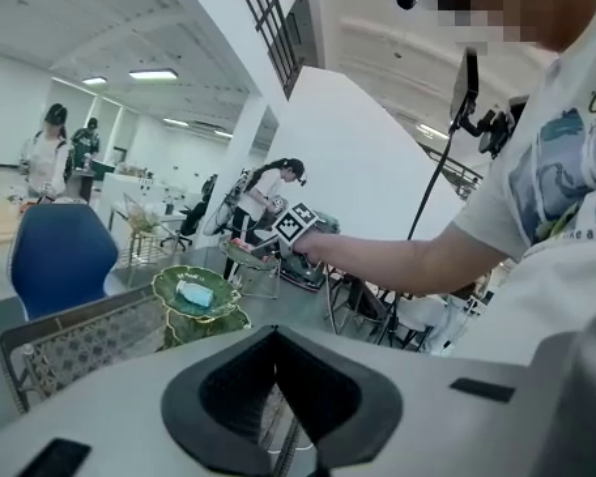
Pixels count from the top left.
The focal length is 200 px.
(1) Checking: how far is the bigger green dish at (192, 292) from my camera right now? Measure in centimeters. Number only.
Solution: 40.5
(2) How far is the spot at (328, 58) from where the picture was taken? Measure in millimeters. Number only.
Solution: 4037
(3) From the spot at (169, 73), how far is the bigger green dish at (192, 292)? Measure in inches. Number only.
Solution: 130.2
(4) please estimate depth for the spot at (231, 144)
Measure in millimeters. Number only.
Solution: 2512
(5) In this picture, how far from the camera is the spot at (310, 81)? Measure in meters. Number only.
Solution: 3.016
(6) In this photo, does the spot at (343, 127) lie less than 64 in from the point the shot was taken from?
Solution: no
